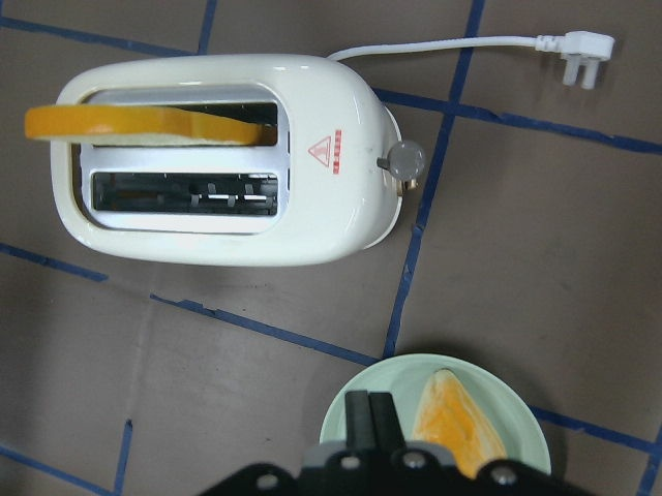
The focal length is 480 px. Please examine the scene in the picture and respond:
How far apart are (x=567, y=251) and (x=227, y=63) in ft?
1.003

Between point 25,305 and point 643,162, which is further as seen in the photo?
point 25,305

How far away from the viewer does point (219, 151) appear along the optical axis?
297 mm

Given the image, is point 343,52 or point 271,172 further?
point 343,52

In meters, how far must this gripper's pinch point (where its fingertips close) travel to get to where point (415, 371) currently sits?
0.281

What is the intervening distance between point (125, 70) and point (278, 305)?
0.246m

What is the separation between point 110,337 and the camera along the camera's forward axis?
513 mm

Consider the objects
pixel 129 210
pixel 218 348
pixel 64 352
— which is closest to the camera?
pixel 129 210

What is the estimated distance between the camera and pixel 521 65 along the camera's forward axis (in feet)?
1.307

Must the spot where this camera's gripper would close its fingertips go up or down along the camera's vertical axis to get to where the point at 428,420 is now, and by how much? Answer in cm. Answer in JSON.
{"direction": "down", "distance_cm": 8.6}

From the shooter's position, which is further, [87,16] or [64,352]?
[64,352]

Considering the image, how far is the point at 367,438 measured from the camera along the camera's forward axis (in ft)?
0.416

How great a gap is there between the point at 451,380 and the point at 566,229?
159 millimetres

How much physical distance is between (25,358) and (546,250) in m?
0.559

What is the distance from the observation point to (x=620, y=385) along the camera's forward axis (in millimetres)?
402

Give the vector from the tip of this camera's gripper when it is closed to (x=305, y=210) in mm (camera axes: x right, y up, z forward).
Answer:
(-28, 80, 124)

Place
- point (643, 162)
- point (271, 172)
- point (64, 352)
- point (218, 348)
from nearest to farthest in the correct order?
point (271, 172)
point (643, 162)
point (218, 348)
point (64, 352)

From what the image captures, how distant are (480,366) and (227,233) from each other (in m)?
0.260

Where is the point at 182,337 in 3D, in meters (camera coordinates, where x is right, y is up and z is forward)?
(-0.154, -0.092, 0.493)

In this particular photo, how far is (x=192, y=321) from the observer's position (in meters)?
0.489

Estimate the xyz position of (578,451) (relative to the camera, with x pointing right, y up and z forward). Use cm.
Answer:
(21.2, -17.5, 41.3)

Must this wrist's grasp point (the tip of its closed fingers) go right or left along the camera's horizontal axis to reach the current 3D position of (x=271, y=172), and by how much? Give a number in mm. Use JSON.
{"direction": "left", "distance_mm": 49}

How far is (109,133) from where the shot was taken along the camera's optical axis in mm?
229

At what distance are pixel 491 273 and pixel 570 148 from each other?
121 mm

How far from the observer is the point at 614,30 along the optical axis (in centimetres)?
38.1

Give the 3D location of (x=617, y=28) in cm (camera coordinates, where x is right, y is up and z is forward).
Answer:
(22.6, 17.5, 38.0)

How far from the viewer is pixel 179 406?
1.642 ft
